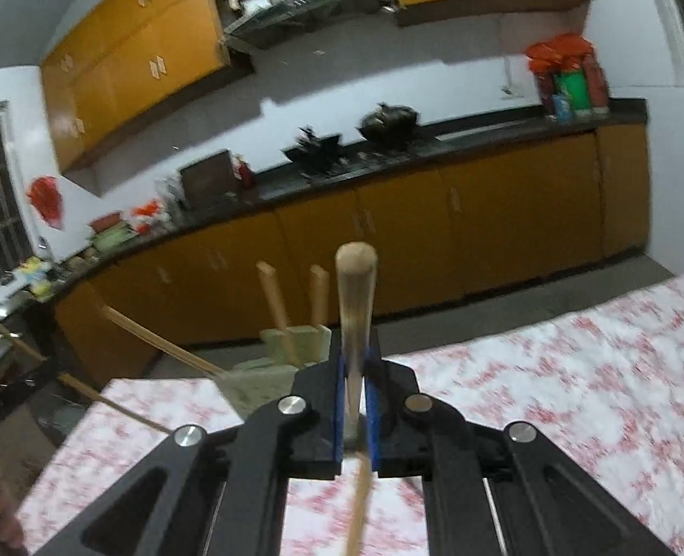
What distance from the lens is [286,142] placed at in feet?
6.13

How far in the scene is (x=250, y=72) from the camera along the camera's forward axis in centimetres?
165.8

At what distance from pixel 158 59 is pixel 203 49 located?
0.31 meters

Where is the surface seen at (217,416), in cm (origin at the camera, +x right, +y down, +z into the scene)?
(-19.1, 21.4, 46.1)

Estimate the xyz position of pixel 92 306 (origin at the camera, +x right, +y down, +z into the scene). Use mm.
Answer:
(-1394, 185, 1493)

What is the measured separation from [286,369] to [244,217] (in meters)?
1.32

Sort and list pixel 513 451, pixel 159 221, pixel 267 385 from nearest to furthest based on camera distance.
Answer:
pixel 513 451, pixel 267 385, pixel 159 221

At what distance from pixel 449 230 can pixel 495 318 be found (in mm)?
454

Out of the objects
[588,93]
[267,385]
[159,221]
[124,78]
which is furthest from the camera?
[159,221]

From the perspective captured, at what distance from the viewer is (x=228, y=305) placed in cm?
173.6

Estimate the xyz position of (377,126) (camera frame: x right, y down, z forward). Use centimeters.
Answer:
(16.2, -69.8, 143.8)

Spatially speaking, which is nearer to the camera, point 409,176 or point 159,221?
point 409,176

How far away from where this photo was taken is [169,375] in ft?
5.75

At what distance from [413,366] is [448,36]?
1.86m

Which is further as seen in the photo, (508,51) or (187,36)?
(508,51)

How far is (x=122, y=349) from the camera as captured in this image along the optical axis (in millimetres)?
1651

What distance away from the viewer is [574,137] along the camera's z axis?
1.13 metres

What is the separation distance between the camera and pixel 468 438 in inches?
2.64

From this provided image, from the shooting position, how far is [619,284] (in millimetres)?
1232

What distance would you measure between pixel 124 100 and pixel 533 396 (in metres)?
2.25

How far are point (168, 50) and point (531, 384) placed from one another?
206.0cm

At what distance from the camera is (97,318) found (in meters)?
1.51
